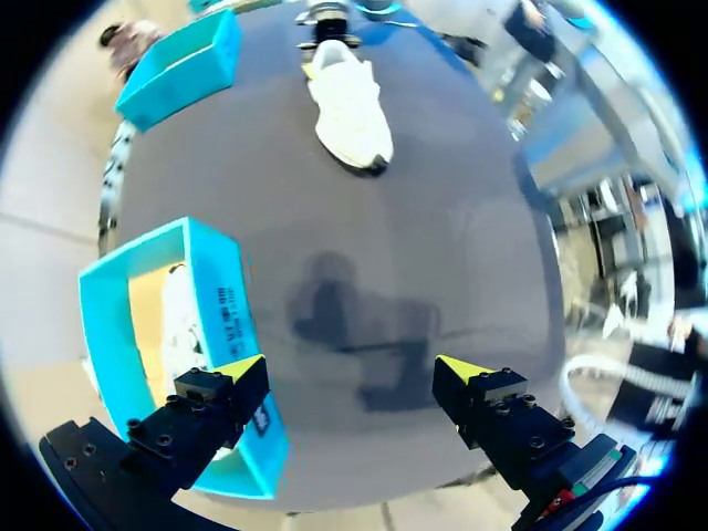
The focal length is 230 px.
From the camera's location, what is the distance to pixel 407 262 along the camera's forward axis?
14.23 inches

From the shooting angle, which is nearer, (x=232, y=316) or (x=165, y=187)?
(x=232, y=316)

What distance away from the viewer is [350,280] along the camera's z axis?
1.160 ft

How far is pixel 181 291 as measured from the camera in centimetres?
26.6

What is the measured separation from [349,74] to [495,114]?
1.286 ft

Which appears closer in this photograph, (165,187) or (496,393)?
(496,393)

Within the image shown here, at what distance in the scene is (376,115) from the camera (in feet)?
0.988

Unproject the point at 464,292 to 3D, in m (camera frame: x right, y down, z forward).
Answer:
(0.189, 0.037, 0.364)

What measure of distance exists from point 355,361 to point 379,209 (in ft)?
0.795

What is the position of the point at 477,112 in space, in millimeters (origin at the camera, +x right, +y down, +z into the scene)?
(300, -379, 405)

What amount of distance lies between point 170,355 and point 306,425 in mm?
244

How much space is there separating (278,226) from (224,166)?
173 mm

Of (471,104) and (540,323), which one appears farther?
(471,104)

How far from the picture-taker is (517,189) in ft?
1.284

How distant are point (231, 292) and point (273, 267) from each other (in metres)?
0.080

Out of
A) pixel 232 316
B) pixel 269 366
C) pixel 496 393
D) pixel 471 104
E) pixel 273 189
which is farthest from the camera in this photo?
pixel 471 104

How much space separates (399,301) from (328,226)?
16.1cm

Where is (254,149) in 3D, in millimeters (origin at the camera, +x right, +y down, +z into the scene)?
(-179, -222, 363)

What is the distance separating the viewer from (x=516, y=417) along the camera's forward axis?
4.9 centimetres

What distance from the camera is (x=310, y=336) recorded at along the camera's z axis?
34.2 centimetres

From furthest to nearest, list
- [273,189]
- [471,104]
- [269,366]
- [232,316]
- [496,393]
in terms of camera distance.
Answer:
1. [471,104]
2. [273,189]
3. [269,366]
4. [232,316]
5. [496,393]

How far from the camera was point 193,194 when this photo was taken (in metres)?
0.348

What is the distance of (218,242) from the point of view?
27.8cm
